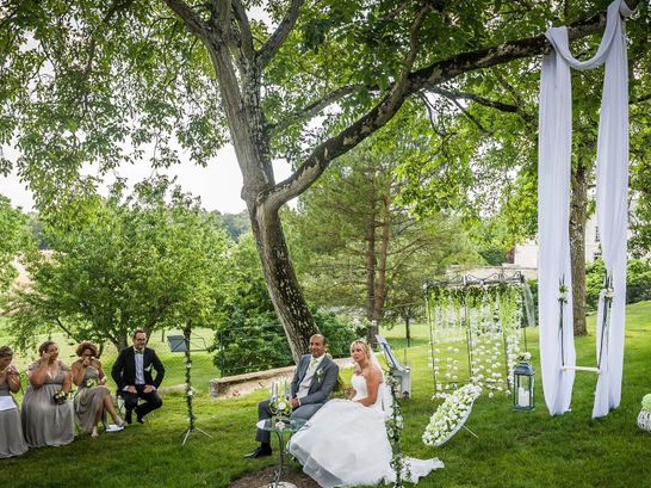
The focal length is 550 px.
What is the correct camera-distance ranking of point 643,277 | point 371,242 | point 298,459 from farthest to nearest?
point 643,277 > point 371,242 > point 298,459

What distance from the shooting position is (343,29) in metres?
6.47

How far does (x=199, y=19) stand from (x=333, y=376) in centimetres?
536

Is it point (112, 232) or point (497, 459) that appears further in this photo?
point (112, 232)

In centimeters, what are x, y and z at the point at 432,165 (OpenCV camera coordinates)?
(218, -160, 1139)

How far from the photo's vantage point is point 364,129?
24.2 feet

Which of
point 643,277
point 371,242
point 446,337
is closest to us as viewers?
point 446,337

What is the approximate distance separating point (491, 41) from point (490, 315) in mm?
4407

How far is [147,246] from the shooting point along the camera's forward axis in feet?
40.5

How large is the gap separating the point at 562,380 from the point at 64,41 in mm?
9306

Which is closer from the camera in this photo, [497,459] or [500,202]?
[497,459]

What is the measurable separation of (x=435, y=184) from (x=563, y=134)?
5.30m

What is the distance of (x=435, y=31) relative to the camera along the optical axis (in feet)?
22.6

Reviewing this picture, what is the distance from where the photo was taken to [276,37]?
338 inches

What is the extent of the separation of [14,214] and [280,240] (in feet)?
59.4

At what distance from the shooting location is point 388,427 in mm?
5069

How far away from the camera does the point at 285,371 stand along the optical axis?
1155 centimetres

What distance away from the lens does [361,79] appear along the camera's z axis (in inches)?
248

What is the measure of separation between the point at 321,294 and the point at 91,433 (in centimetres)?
1359

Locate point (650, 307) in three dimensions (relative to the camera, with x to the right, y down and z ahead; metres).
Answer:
(11.93, 2.33, 20.46)

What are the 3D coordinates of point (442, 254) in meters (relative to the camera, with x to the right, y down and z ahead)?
(4.34, 0.41, 20.54)

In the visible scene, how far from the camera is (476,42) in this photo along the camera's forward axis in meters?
7.11

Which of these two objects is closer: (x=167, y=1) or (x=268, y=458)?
(x=268, y=458)
